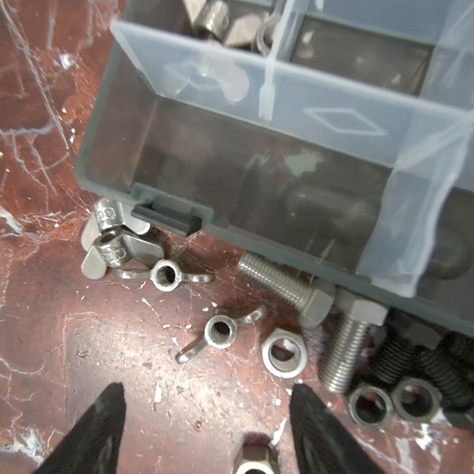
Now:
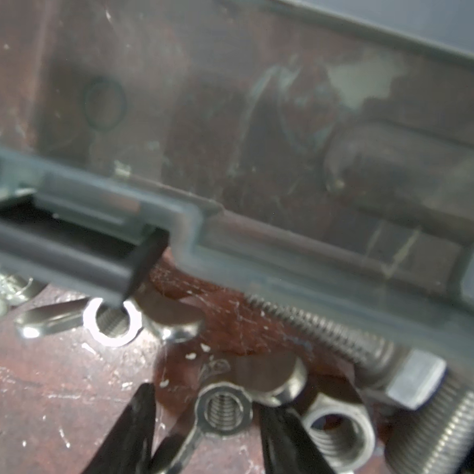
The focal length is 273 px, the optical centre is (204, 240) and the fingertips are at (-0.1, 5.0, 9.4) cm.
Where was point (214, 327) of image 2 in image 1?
[220, 292]
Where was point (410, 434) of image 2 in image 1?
[329, 356]
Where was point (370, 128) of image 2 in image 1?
[306, 186]
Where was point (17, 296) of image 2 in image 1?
[115, 262]
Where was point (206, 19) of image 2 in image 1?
[224, 131]
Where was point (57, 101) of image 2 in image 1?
[146, 165]
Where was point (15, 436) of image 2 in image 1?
[93, 357]
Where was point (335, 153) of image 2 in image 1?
[289, 198]
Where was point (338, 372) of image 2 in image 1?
[292, 324]
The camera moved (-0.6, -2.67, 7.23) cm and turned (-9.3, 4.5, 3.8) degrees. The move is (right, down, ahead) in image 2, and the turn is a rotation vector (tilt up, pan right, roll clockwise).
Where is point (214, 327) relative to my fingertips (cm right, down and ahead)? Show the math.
Same point in image 1: (220, 292)
Lens distortion: small
Corrected for the turn = (220, 292) rotated by (9.3, -4.5, -3.8) degrees = (200, 247)
Parallax in y = 247 - 327 = -80 px
Pixels from centre = 247 - 240 = 7 px
Depth = (focal length * move down - pixels from centre * move ahead) / parallax = (273 * (-2.67) - 7 * 7.23) / (-80) = (-728.91 - 50.61) / (-80) = -779.52 / (-80) = 9.7 cm
Right of the camera: about 0.4 cm
Down from the camera: about 2.9 cm
Offset = (right, down, depth) - fingertips = (0.4, 2.9, 9.7) - (-0.1, 5.0, 9.4) = (0.5, -2.1, 0.3) cm
Between the fingers? maybe
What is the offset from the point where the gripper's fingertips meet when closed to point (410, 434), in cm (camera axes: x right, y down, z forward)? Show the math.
Same point in image 1: (329, 356)
Lens distortion: small
Corrected for the turn = (329, 356) rotated by (9.3, -4.5, -3.8) degrees = (304, 297)
Parallax in y = 297 - 434 = -137 px
Pixels from centre = 297 - 240 = 57 px
Depth = (focal length * move down - pixels from centre * move ahead) / parallax = (273 * (-2.67) - 57 * 7.23) / (-137) = (-728.91 - 412.11) / (-137) = -1141.02 / (-137) = 8.3 cm
Right of the camera: about 6.3 cm
Down from the camera: about 5.6 cm
Offset = (right, down, depth) - fingertips = (6.3, 5.6, 8.3) - (-0.1, 5.0, 9.4) = (6.4, 0.6, -1.1) cm
Between the fingers? no
